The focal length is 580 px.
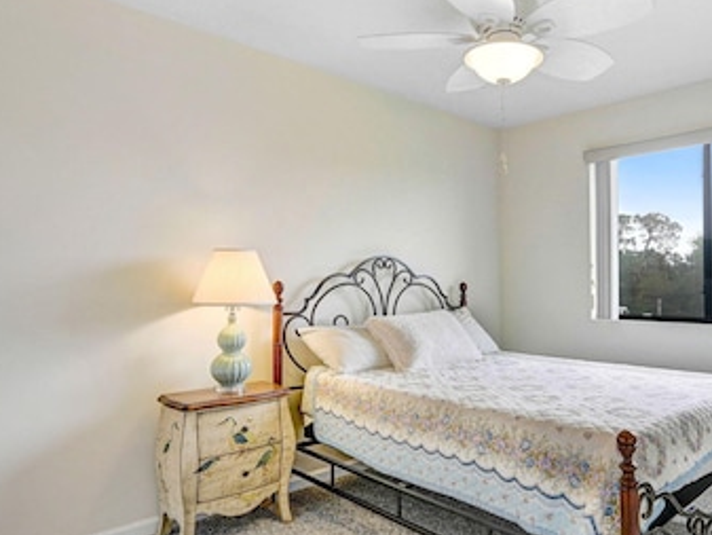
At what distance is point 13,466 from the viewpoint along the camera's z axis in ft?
8.84

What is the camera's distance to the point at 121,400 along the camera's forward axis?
2.96 meters

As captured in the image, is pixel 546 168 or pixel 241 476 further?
pixel 546 168

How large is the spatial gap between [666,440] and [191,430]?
2.02 meters

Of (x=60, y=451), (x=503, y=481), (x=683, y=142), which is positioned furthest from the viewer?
(x=683, y=142)

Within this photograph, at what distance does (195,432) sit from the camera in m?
2.75

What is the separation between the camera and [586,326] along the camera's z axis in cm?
397

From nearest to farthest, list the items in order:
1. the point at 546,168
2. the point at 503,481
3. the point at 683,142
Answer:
the point at 503,481 → the point at 683,142 → the point at 546,168

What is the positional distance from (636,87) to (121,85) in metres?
2.95

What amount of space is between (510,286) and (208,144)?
256 centimetres

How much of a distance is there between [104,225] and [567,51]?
222 cm

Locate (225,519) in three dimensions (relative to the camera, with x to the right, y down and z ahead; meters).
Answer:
(-0.65, 1.31, 3.11)

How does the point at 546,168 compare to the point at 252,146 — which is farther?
the point at 546,168

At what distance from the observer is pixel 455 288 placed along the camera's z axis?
4333 mm

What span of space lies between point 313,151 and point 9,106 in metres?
1.49

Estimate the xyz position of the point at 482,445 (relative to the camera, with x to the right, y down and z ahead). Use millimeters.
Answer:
(511, 706, 2207)

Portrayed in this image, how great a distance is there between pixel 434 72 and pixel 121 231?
1961 mm

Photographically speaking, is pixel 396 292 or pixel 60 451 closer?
pixel 60 451

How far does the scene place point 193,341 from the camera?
318cm

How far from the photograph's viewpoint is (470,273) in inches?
175

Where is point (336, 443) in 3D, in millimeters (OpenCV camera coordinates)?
(-77, 929, 3073)

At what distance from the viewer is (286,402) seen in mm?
3053

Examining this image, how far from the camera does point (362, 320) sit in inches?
151
